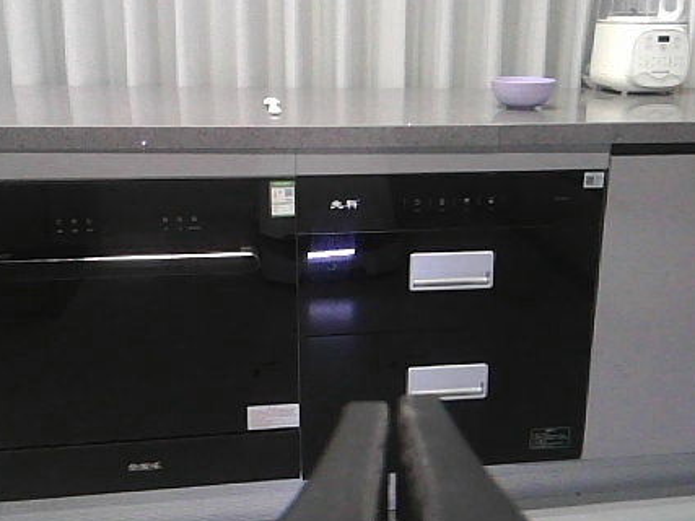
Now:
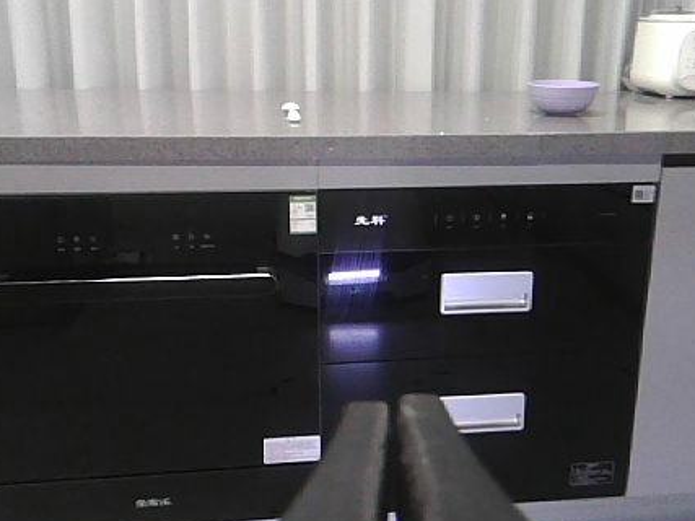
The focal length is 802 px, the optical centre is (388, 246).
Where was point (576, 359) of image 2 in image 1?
[535, 332]
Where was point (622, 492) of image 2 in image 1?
[578, 455]
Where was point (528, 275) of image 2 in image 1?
[489, 255]
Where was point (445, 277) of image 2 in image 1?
[413, 256]
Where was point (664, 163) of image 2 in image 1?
[613, 152]
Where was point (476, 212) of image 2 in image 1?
[441, 196]
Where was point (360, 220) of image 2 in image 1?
[335, 204]
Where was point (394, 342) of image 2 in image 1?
[368, 316]
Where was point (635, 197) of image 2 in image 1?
[586, 183]
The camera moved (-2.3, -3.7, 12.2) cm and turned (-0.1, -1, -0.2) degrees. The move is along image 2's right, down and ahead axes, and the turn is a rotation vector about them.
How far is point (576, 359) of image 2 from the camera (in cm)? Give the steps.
In image 1: (535, 332)
Lens distortion: small
With the camera's turn undone = (535, 332) rotated by (0.1, 1, 0.2) degrees = (549, 331)
Shift in y = 331 - 359 = -28 px
Pixels from centre = 331 - 246 = 85 px
Depth = (focal length * move down - pixels from centre * move ahead) / shift = (802 * (-3.7) - 85 * 12.2) / (-28) = (-2967.4 - 1037) / (-28) = -4004.4 / (-28) = 143.0 cm
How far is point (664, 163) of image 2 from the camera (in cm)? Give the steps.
In image 1: (613, 152)
Lens distortion: small
With the camera's turn undone = (613, 152) rotated by (0.1, 1, 0.2) degrees = (629, 151)
Shift in x = 629 - 664 = -35 px
Pixels from centre = 629 - 388 = 241 px
Depth = (focal length * move right - pixels from centre * move ahead) / shift = (802 * (-2.3) - 241 * 12.2) / (-35) = (-1844.6 - 2940.2) / (-35) = -4784.8 / (-35) = 136.7 cm
